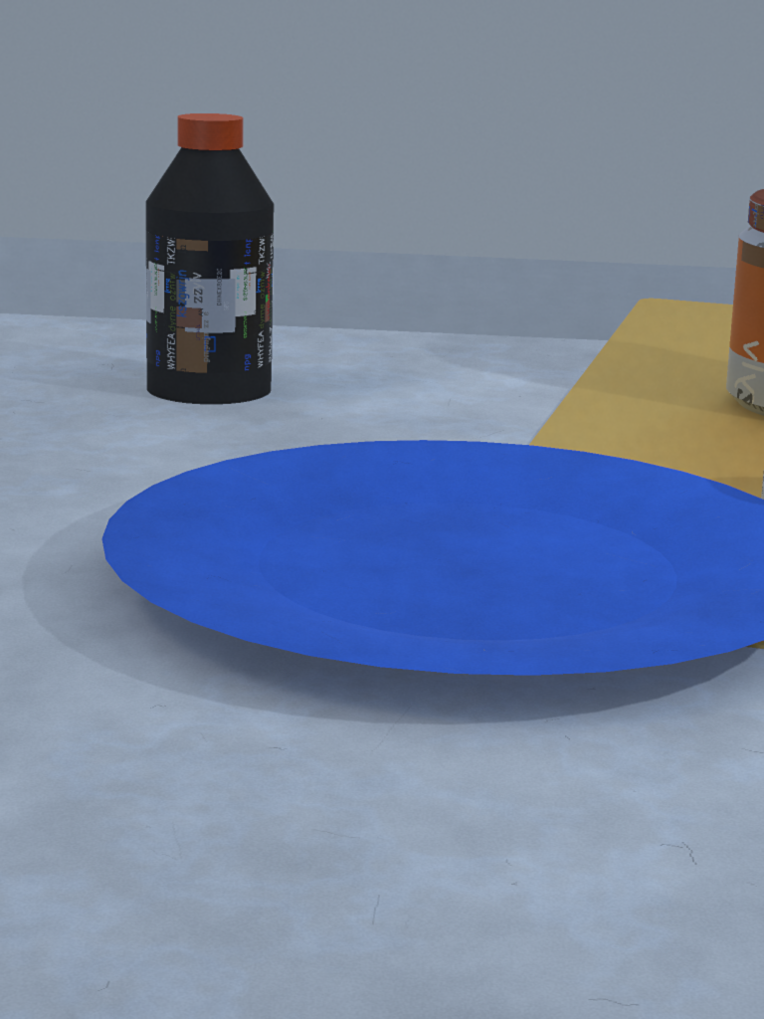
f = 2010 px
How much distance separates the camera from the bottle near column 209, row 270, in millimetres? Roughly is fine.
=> It's roughly 908 millimeters from the lens.
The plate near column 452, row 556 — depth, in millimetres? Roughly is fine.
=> About 713 millimeters from the camera.
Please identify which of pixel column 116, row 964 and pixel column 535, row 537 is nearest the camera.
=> Pixel column 116, row 964 is closer to the camera.
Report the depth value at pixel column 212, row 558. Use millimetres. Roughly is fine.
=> Pixel column 212, row 558 sits about 686 millimeters away.
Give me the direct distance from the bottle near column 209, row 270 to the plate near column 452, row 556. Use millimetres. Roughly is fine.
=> ~254 millimeters
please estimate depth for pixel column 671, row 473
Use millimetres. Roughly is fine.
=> Pixel column 671, row 473 sits about 788 millimeters away.
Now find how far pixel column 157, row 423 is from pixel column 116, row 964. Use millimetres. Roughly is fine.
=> It comes to 466 millimeters.
